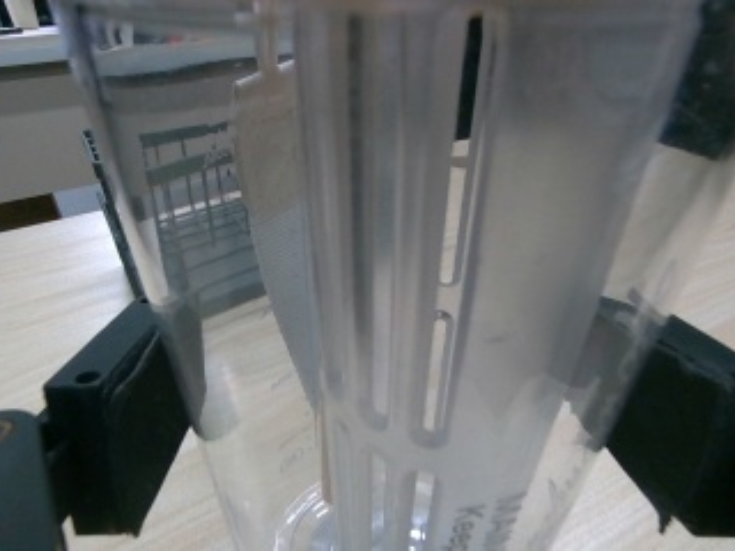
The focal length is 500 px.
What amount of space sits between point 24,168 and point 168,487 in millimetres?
1527

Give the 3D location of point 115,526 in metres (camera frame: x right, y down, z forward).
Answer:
(-0.035, 0.035, 0.068)

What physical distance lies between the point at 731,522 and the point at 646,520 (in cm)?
14.2

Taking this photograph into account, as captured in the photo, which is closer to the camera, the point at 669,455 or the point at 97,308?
the point at 669,455

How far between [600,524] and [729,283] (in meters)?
0.222

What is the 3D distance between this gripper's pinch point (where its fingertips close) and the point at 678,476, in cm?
6.1

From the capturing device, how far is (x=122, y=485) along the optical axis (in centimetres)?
6.7

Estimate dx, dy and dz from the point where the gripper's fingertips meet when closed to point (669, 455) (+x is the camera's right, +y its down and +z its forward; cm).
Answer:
(4.0, 1.9, -3.9)

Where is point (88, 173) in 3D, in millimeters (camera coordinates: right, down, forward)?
(-842, -308, 1459)

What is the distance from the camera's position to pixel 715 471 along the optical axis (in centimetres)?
6.9

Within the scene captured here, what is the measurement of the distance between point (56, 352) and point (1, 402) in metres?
0.042

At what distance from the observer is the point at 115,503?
0.067 m

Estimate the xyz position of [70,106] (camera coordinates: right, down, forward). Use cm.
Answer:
(-83.6, -47.4, 135.4)

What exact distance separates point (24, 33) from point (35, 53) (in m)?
0.143

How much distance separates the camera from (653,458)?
7.8 cm

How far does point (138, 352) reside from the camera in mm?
74

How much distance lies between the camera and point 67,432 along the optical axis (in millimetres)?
64

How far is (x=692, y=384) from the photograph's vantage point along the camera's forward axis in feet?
0.232

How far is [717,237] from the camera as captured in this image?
389 millimetres

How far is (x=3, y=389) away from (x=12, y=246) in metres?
0.210

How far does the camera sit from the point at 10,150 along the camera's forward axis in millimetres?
1336

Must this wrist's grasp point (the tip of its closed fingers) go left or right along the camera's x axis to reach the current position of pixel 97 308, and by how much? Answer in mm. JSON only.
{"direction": "left", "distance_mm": 183}
